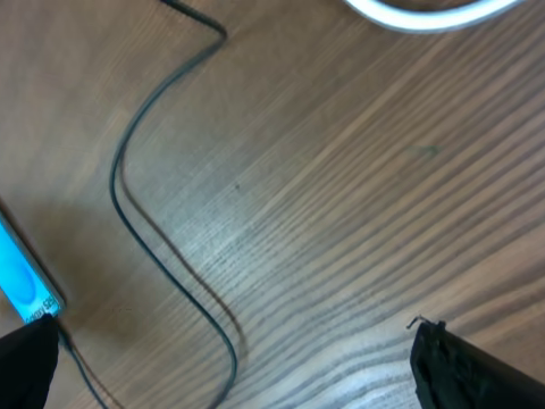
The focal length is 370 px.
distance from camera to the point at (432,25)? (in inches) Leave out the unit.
7.6
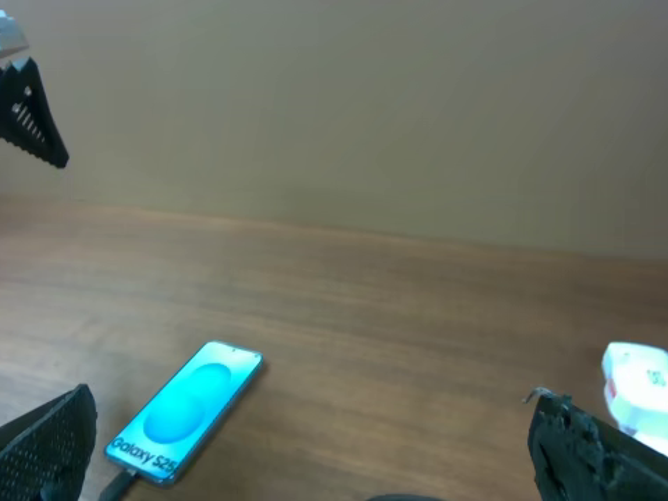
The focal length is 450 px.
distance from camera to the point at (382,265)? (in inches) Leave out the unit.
23.6
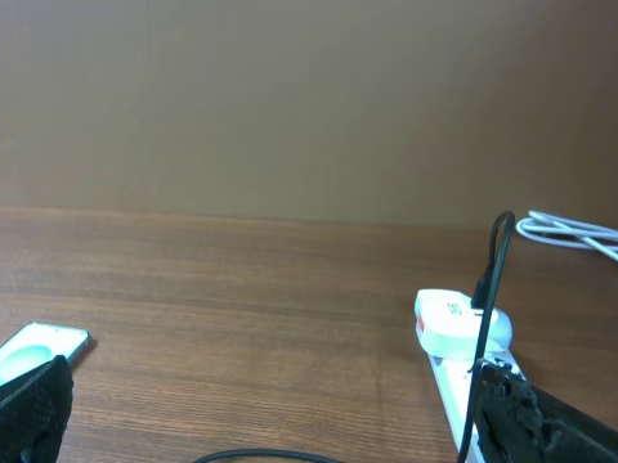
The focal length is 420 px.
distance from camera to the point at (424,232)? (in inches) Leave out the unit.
25.0
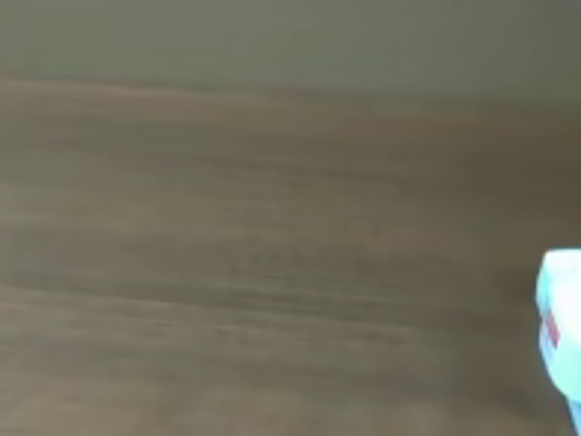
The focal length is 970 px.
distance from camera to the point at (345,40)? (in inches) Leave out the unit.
24.6
